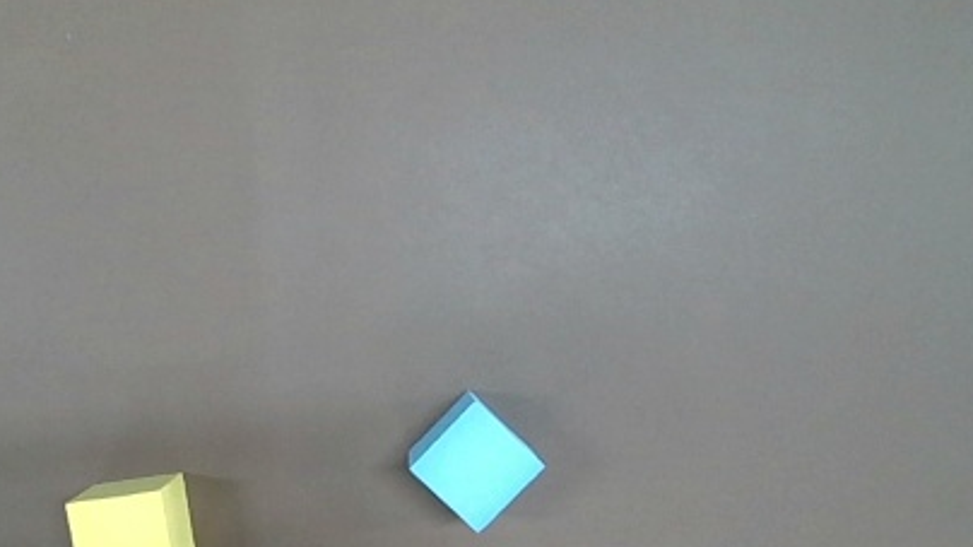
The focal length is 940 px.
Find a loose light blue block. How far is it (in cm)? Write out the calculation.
Position in the image: (473, 461)
Edge pixels: (438, 497), (508, 427)
Size in pixels = sqrt((508 - 438)**2 + (497 - 427)**2) = 99 px
Actual size ~ 6.1 cm
Distance = focal length * actual size / size in pixels = 940 * 6.1 / 99 = 57.9 cm
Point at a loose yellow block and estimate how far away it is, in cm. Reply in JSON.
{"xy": [131, 528], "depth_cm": 58.7}
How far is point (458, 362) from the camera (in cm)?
62.6
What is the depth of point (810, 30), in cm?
59.1
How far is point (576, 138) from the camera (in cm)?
60.5
